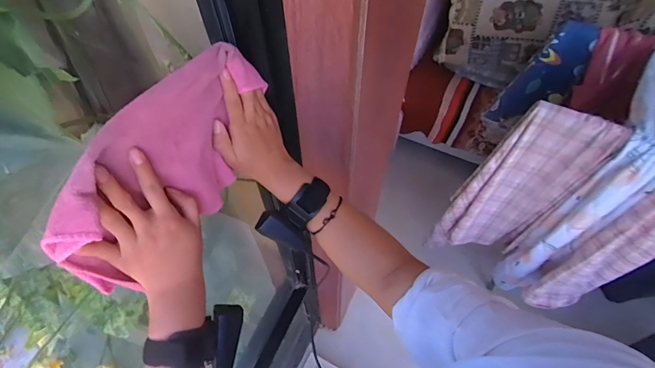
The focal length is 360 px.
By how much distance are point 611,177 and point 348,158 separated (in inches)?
49.12

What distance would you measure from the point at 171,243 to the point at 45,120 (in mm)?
177

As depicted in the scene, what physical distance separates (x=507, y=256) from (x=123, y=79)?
6.719ft

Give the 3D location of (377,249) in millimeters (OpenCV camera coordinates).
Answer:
(65, 86, 476)

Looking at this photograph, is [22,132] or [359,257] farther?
[359,257]

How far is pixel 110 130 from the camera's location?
28.0 cm

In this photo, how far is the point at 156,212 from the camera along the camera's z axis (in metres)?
0.34

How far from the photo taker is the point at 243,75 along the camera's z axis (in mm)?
396

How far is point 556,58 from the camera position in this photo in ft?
7.79

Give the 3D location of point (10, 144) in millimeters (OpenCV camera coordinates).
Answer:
(-317, -40, 365)

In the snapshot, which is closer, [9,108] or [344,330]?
[9,108]

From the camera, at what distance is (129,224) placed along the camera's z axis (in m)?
0.32

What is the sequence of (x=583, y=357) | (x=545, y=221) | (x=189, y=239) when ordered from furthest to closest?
1. (x=545, y=221)
2. (x=189, y=239)
3. (x=583, y=357)

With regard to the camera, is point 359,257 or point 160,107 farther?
point 359,257

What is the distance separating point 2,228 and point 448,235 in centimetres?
199.0

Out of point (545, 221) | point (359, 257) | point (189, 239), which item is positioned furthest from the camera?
point (545, 221)

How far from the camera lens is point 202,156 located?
39.1 cm

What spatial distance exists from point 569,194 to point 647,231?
0.920ft

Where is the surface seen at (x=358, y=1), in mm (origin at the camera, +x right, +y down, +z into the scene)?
(28, -164, 326)

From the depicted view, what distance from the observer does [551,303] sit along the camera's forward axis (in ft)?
5.84

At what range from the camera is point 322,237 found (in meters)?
0.48

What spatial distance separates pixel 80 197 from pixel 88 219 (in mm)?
17

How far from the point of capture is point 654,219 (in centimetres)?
124.1
